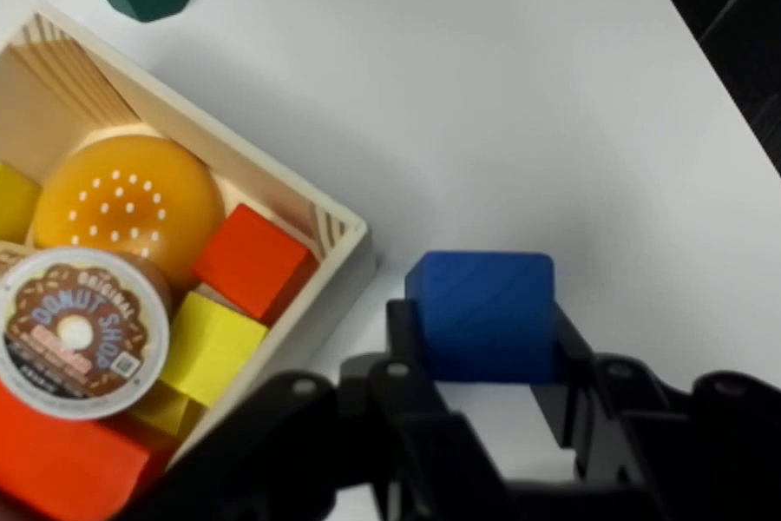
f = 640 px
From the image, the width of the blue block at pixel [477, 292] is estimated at 3 cm.
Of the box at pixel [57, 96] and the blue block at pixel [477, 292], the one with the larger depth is the box.
